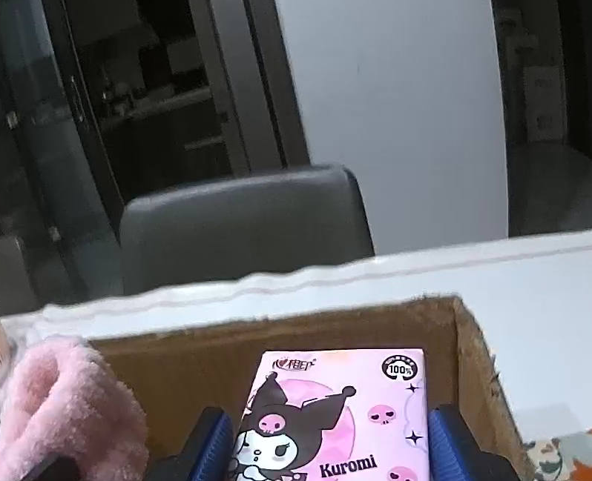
- What's the range from the camera to the surface at 231,0 (m)? Answer in JSON.
- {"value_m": 1.27}
- how far away is the surface at 247,156 from the camera in this shot
Answer in m. Answer in JSON.
- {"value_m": 1.56}
- Estimate how far the surface at 166,168 lies from the surface at 231,0 in the physical scene. Answer in m. Answer in JSON.
- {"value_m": 2.28}
- How far into the scene is the surface at 330,93, counting from the camera (m)? Answer in JSON.
- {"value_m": 1.24}
- Tell me if the surface at 279,94 is nearer to the camera than 0.5 m. Answer in JSON.
- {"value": false}
- How far does the surface at 166,168 lie from the point of view of this shot (m)? Answer in JSON.
- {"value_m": 3.40}
